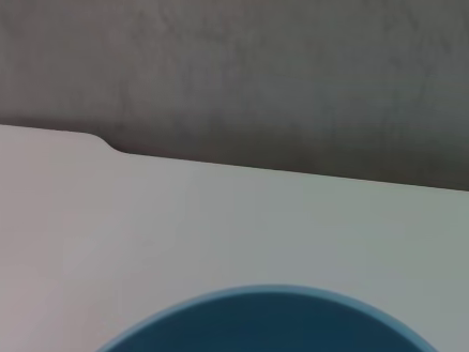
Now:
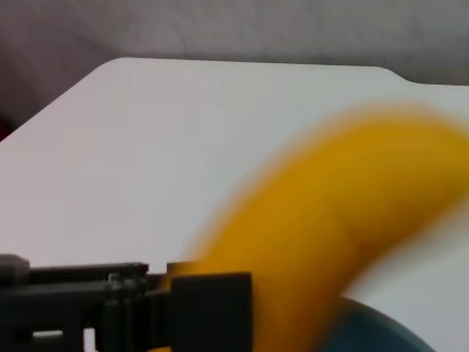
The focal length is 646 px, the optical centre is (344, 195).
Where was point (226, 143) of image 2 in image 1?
out of view
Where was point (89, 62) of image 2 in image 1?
out of view
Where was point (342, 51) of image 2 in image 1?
[52, 114]
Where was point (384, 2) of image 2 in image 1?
[91, 70]
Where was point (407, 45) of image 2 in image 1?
[117, 114]
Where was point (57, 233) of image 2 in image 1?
out of view
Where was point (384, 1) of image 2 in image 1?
[91, 69]
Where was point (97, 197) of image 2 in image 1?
out of view
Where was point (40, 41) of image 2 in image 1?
out of view
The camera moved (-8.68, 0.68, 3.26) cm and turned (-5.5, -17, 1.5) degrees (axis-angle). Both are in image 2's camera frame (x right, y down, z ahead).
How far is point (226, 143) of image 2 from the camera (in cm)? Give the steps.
In image 1: out of view, so can't triangulate
Estimated depth ≈ 60.0 cm
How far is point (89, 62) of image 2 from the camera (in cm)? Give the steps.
In image 1: out of view, so can't triangulate
Estimated depth ≈ 87.6 cm
